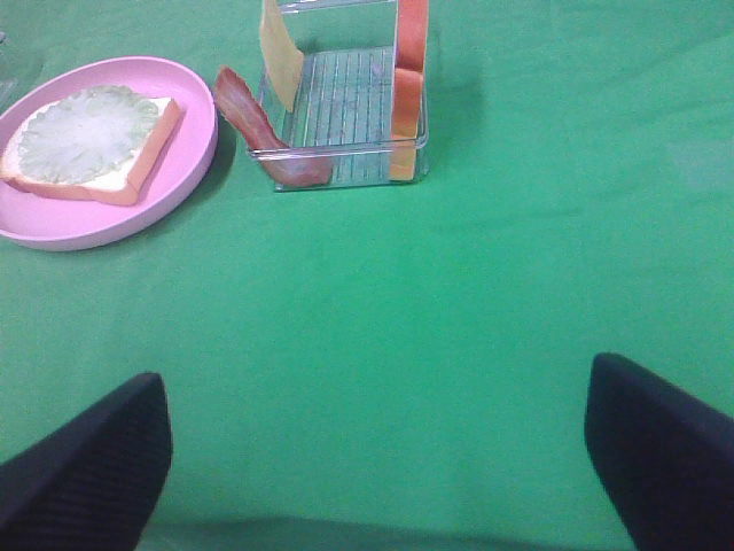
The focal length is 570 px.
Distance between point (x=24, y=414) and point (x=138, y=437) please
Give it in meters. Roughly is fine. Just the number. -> 0.32
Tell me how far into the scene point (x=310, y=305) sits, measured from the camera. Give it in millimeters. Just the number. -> 380
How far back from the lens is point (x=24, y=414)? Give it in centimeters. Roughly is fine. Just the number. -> 36
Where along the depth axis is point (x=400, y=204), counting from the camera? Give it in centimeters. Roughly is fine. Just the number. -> 42
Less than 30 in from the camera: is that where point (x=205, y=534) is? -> Yep.
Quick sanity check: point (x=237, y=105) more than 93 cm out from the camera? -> Nope.
